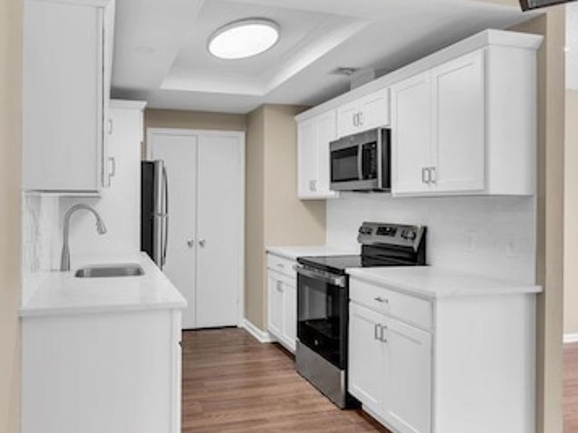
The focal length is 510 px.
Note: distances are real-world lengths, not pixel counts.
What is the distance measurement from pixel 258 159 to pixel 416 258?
206 centimetres

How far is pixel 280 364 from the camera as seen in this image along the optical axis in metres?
4.32

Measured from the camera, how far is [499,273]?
305 cm

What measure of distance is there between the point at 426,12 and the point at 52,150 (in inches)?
78.9

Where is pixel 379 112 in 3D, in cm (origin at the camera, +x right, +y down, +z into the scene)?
(62, -73, 363)

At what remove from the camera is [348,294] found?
11.3ft

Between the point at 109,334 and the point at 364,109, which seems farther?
the point at 364,109

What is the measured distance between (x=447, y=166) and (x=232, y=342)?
287cm

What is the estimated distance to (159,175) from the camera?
13.9ft

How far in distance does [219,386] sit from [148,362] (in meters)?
1.76

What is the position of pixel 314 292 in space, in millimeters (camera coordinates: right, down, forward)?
(177, 567, 3865)

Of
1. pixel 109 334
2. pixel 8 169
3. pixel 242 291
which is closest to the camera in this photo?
pixel 8 169

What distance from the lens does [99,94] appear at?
6.62 feet

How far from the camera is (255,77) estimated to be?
4.53 metres

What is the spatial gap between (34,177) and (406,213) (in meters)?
2.73

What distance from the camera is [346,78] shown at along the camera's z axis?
13.7 ft

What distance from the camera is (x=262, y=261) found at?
508 cm

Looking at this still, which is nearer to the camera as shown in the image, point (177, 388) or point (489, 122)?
point (177, 388)

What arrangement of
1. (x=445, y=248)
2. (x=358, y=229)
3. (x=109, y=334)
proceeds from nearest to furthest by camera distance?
(x=109, y=334) → (x=445, y=248) → (x=358, y=229)

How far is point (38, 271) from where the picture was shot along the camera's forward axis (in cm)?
282

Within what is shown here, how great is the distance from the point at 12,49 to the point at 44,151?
1.44ft

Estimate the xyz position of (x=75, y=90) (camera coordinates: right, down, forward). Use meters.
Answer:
(-0.88, -0.52, 2.01)

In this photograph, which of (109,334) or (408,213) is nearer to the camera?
(109,334)
